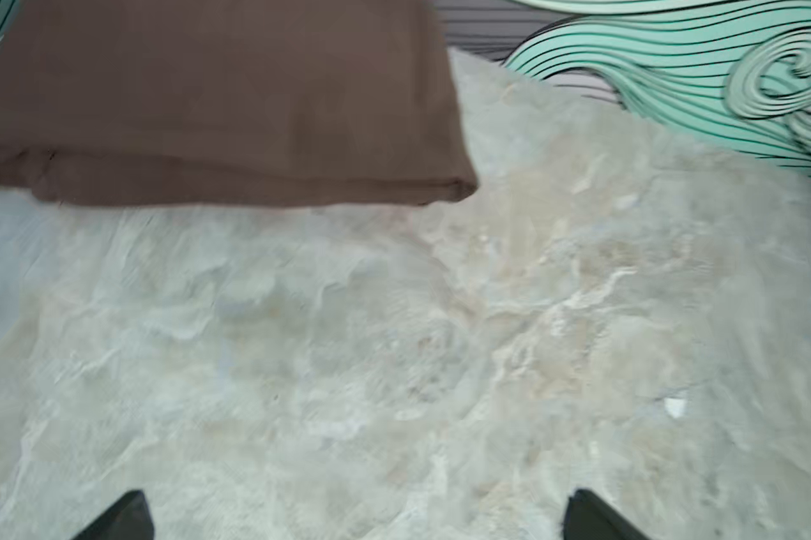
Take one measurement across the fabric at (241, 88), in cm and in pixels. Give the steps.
Actual size: about 33.5 cm
Opposite edges: (12, 24), (466, 152)
Size in the image = sqrt((466 - 12)^2 + (152 - 24)^2) = 472 px
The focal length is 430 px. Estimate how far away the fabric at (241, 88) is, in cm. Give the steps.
Depth = focal length * actual size / size in the image = 430 * 33.5 / 472 = 30.5 cm
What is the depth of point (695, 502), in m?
0.31
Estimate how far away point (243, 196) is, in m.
0.30
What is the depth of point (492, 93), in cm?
44.2
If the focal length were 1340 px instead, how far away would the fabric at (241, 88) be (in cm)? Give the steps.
Depth = focal length * actual size / size in the image = 1340 * 33.5 / 472 = 95.1 cm
